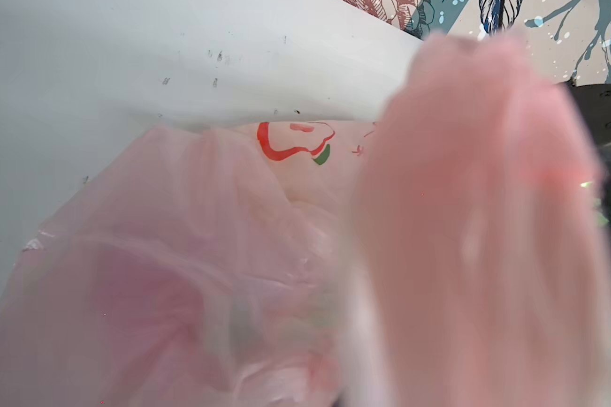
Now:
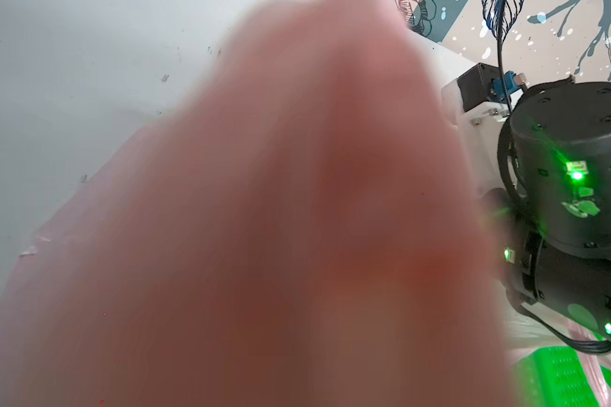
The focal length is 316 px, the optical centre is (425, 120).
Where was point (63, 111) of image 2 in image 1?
[64, 114]
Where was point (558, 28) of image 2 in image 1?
[555, 32]
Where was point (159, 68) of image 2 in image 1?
[160, 71]
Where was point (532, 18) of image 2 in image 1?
[530, 22]
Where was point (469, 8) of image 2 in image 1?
[467, 12]
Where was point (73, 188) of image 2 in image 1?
[74, 189]
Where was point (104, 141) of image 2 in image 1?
[105, 143]
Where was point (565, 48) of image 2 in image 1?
[562, 52]
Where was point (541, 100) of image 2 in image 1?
moved
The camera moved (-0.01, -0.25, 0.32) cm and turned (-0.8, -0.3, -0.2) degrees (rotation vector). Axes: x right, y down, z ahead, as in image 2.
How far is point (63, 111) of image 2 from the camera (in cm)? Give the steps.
Match in image 1: (64, 114)
Lens distortion: small
Corrected for the turn = (64, 114) rotated by (0.8, 0.3, 0.2) degrees = (68, 108)
Parallax in x = 68 − 63 = 5 px, too small to triangulate
Depth ≈ 24.1 cm
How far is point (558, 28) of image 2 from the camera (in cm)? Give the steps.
Match in image 1: (555, 32)
Lens distortion: small
Corrected for the turn = (555, 32) rotated by (0.8, 0.3, 0.2) degrees = (558, 27)
Parallax in y = 27 − 28 = -1 px, too small to triangulate
Depth ≈ 70.2 cm
